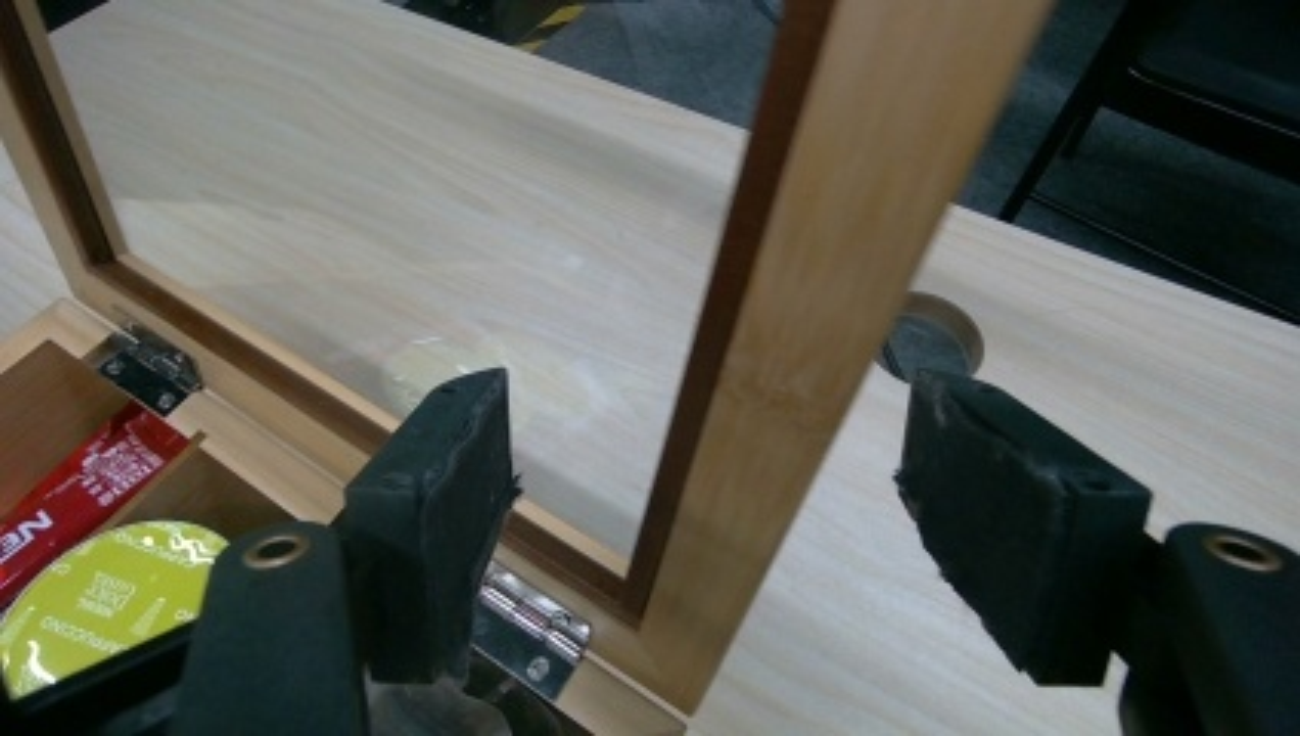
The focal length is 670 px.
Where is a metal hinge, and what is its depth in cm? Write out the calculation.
Position in the image: (528, 636)
Edges: (501, 664), (545, 598)
Size in pixels = sqrt((545 - 501)**2 + (664 - 598)**2) = 79 px
Real size ~ 1.8 cm
Distance = focal length * real size / size in pixels = 670 * 1.8 / 79 = 15.3 cm
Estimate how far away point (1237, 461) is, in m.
0.25
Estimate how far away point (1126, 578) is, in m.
0.07
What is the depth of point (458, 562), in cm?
7.8
